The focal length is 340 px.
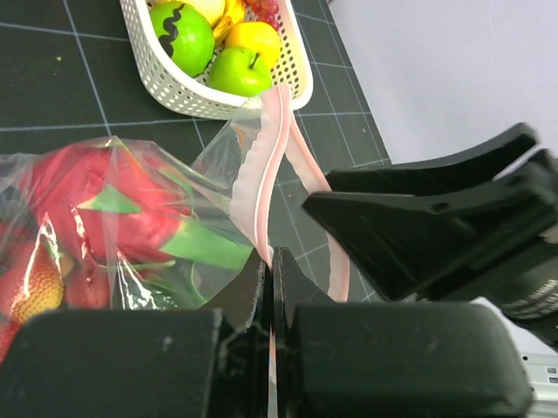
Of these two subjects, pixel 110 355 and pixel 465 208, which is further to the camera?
pixel 465 208

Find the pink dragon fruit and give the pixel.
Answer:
(82, 196)

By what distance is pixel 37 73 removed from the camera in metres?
0.332

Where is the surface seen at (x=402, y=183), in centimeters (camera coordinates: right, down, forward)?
(7.7, -1.7, 21.4)

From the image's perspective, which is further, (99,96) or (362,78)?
(362,78)

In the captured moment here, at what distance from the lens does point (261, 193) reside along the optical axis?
0.458 feet

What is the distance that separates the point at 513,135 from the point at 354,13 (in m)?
0.729

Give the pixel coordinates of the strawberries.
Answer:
(31, 291)

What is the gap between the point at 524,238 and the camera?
0.145 meters

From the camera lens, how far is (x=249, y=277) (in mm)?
104

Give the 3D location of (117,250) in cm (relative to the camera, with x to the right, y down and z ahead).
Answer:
(-12.1, 2.9, 25.2)

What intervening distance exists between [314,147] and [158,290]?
38.8 centimetres

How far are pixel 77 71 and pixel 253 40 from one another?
0.220 metres

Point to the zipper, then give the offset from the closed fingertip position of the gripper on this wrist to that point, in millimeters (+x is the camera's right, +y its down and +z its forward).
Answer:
(273, 157), offset (1, -41, -1)

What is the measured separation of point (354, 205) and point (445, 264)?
0.179 feet

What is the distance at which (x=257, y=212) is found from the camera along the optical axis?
0.136m

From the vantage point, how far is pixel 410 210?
17.1 centimetres

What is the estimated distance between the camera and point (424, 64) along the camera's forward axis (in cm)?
70.2

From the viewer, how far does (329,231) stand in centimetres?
20.8
